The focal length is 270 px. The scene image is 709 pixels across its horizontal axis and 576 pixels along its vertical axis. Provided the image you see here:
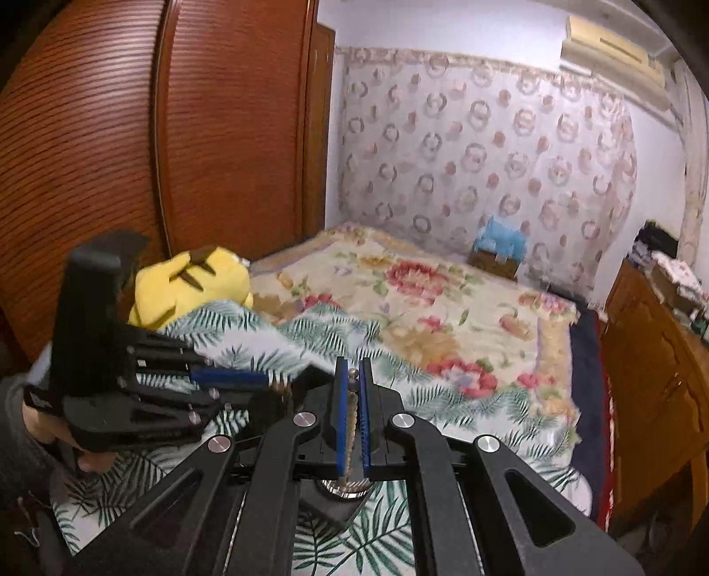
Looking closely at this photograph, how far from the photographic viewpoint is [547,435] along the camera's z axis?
486mm

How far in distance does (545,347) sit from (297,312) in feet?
2.953

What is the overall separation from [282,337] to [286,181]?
1.015 m

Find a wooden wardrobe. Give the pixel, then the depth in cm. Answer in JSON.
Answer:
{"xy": [177, 132], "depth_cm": 63.4}

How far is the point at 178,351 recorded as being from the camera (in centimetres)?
17.9

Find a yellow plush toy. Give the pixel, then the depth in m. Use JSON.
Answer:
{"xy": [191, 283], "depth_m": 0.658}

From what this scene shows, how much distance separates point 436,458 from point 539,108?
2071 mm

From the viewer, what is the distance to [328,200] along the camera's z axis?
90.77 inches

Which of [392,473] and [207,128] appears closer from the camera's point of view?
[392,473]

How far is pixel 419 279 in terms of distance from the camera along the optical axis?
1147 mm

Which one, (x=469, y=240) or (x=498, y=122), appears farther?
(x=469, y=240)

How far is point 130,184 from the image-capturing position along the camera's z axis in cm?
59.7

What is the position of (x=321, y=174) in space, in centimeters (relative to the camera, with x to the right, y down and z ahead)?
(-25.6, -102.7, 208.7)

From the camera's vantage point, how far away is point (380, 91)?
163.2 centimetres

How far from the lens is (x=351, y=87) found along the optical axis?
170.8 centimetres

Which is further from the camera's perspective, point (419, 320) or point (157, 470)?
point (419, 320)

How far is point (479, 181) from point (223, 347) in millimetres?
1891

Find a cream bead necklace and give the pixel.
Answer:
(351,417)

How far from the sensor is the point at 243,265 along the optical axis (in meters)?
0.776

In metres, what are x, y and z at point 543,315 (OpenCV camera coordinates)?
(0.814, 0.071, 0.961)
